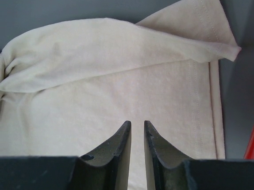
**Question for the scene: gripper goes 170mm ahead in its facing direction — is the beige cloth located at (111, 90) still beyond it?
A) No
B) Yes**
A)

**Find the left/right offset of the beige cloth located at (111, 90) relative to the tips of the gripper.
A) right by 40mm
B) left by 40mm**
B)

